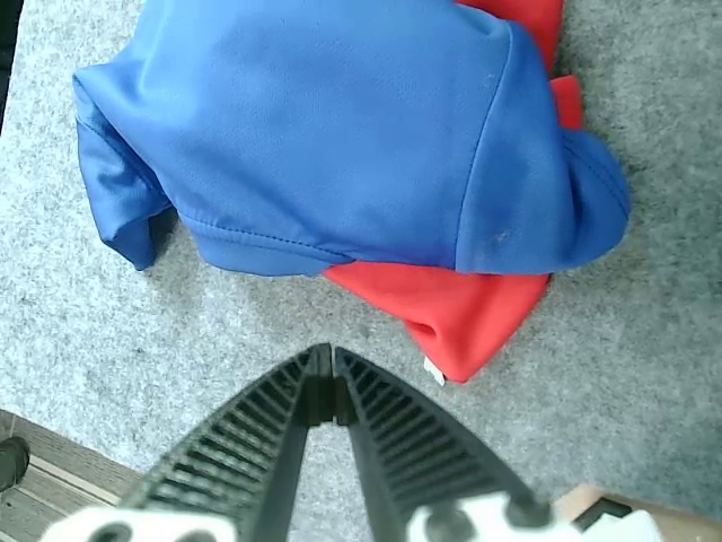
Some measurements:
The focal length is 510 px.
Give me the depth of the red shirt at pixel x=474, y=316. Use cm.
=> Around 24.1 cm.
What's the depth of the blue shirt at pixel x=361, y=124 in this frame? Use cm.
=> I'd say 20.1 cm.
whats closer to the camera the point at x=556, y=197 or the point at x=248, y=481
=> Should be the point at x=248, y=481.
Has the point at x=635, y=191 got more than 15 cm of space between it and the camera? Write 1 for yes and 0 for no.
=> 1
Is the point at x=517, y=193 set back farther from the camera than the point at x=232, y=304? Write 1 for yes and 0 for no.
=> 0
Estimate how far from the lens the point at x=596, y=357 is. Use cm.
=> The point at x=596, y=357 sits about 24.4 cm away.
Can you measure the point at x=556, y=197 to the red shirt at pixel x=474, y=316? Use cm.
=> 6.8 cm
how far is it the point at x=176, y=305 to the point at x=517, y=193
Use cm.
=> Estimated: 22.5 cm.
